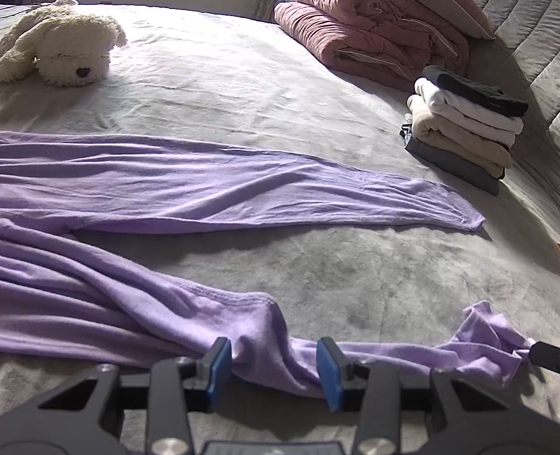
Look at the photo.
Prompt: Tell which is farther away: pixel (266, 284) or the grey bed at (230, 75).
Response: grey bed at (230, 75)

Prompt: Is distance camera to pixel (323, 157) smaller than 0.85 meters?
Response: yes

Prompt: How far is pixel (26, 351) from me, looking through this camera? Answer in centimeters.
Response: 14.9

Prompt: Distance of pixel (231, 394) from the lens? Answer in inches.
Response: 7.0

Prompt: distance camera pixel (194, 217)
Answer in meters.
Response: 0.282

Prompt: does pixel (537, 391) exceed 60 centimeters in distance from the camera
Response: no

